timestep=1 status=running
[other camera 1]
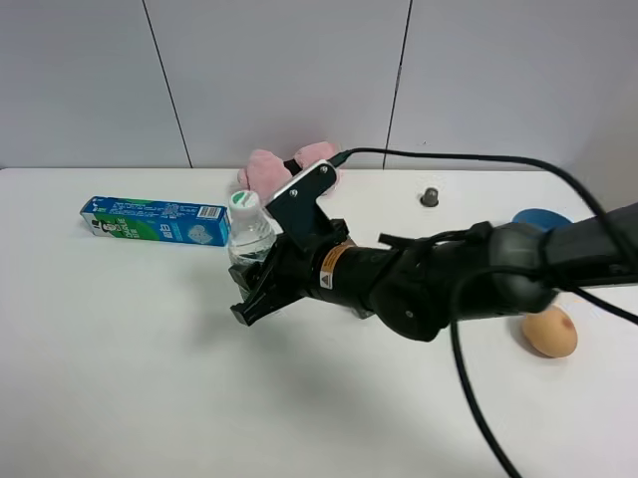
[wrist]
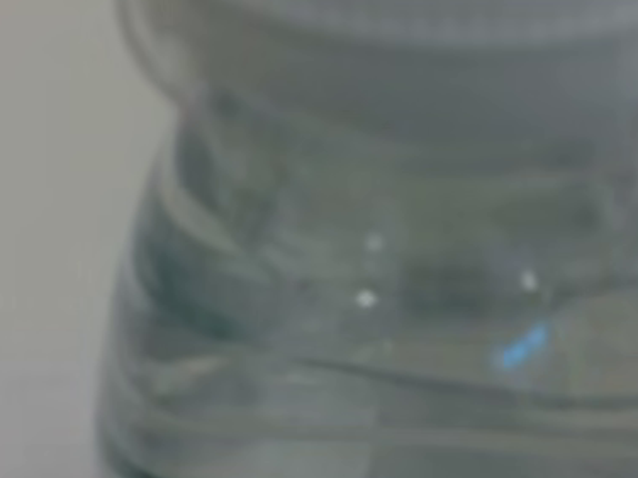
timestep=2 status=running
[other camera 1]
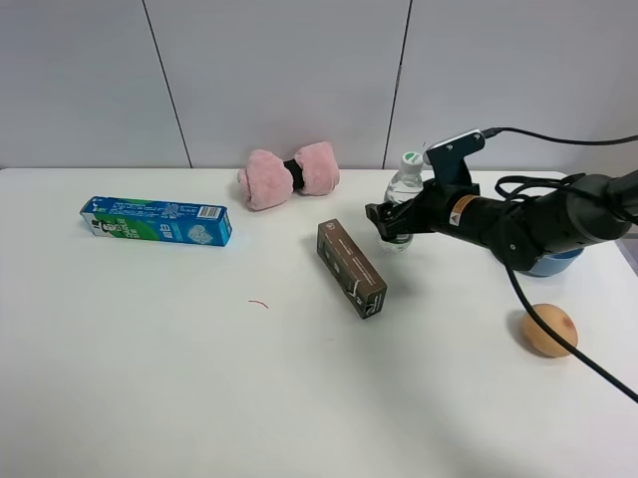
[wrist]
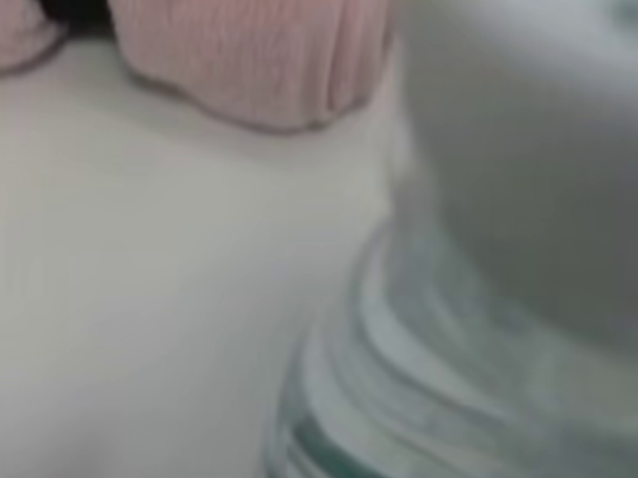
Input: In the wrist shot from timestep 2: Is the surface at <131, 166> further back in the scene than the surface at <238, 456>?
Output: Yes
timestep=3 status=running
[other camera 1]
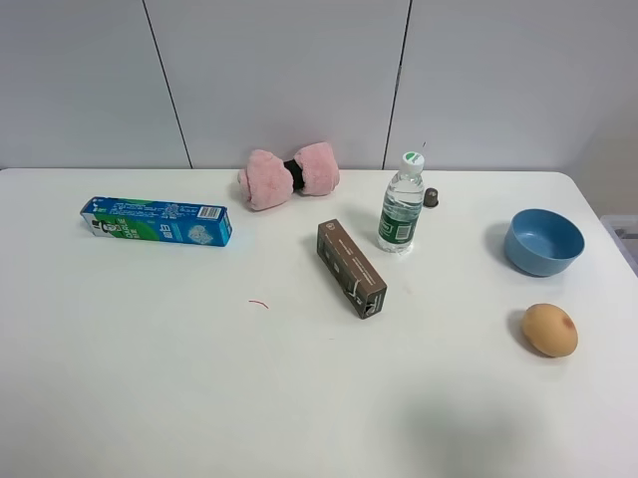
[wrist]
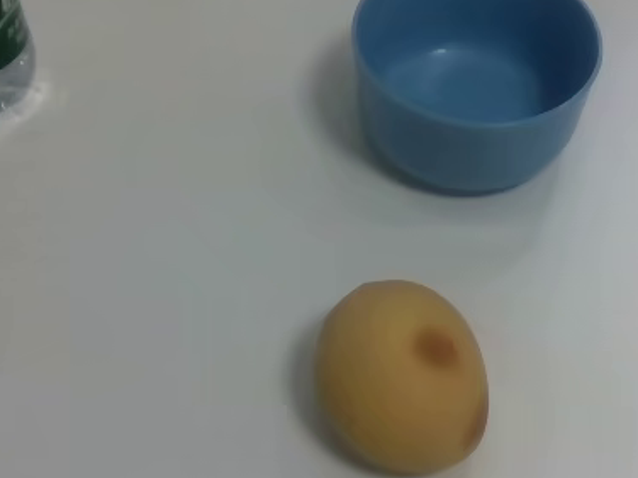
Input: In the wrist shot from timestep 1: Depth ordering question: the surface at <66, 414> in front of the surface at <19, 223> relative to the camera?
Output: Yes
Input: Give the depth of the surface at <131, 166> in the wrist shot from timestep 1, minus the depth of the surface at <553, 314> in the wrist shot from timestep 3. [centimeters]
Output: -8.7 centimetres
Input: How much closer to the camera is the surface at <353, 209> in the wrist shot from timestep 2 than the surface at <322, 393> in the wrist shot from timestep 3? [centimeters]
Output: 9.8 centimetres
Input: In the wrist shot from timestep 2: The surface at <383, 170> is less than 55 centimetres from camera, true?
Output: Yes
